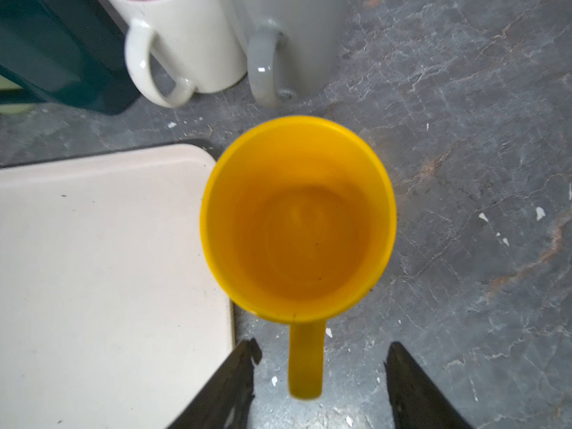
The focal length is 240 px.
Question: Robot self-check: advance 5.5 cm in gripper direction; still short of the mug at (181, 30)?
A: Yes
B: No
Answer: A

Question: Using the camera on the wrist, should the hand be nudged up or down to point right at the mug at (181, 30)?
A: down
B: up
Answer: B

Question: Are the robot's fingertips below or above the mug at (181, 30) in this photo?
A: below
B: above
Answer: A

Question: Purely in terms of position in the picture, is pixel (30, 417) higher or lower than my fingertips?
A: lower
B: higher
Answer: A

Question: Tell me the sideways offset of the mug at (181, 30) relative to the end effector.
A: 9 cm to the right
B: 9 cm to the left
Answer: B

